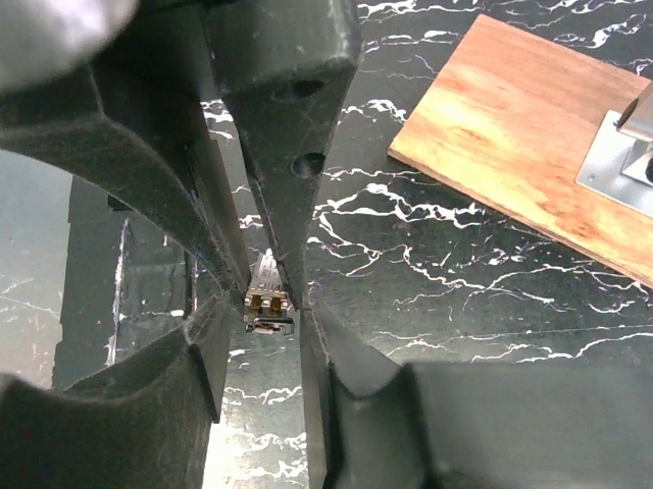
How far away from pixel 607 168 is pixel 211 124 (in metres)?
0.404

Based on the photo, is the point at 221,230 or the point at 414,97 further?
the point at 414,97

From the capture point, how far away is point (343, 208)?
1.465 ft

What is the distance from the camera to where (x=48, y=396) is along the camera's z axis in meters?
0.038

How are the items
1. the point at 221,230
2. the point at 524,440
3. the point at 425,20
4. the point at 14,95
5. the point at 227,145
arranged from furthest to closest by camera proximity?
the point at 425,20 → the point at 227,145 → the point at 221,230 → the point at 14,95 → the point at 524,440

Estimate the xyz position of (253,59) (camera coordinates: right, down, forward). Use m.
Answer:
(-0.011, -0.026, 0.063)

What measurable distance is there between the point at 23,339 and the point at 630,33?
0.731 meters

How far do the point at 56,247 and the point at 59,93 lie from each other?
42.9 centimetres

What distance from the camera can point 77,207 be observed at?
438 millimetres

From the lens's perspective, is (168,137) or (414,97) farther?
(414,97)

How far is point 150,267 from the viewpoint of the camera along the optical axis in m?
0.418

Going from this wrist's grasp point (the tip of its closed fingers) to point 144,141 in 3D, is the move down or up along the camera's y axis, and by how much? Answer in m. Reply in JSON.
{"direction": "up", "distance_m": 0.038}

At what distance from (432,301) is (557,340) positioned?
0.111 m

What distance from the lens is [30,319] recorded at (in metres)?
0.392

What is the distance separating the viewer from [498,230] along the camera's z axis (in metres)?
0.441

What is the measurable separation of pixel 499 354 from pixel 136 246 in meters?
0.352

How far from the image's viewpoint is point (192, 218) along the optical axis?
113mm

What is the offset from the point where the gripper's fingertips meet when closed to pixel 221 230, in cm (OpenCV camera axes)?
(-0.8, -2.3, -2.4)

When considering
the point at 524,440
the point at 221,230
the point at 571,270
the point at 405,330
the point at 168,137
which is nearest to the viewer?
the point at 524,440

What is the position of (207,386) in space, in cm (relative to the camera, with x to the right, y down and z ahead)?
(-2.8, 3.3, 10.0)

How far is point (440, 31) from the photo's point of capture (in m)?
0.540

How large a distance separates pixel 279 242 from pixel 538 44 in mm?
515

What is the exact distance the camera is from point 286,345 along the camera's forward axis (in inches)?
15.43

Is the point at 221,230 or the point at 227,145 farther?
the point at 227,145

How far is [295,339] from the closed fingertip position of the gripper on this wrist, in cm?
25.5

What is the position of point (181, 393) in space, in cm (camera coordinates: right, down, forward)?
(-2.6, 2.6, 7.5)

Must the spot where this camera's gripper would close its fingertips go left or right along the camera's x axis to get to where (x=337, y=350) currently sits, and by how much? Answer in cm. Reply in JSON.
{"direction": "right", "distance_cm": 2.4}
